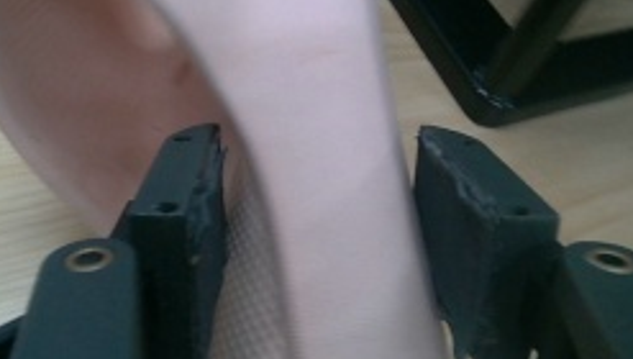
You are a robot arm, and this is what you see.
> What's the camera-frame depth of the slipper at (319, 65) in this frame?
0.103 metres
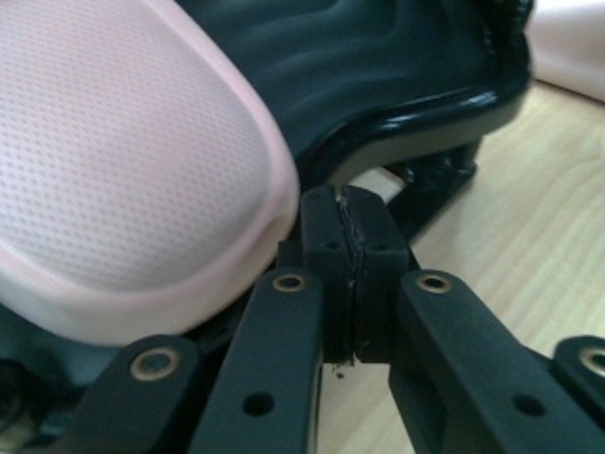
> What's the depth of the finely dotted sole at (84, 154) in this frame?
0.120 metres
